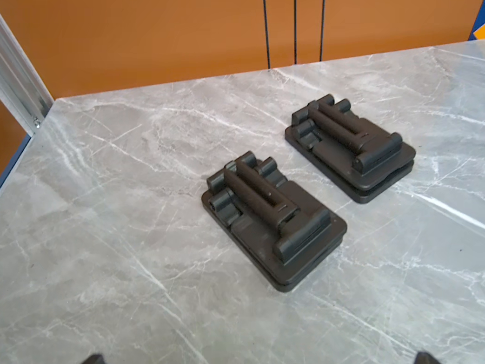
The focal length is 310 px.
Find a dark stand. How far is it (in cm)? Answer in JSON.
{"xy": [362, 156], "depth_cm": 25.9}
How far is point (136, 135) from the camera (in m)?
0.358
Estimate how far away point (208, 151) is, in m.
0.329
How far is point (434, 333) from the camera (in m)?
0.200
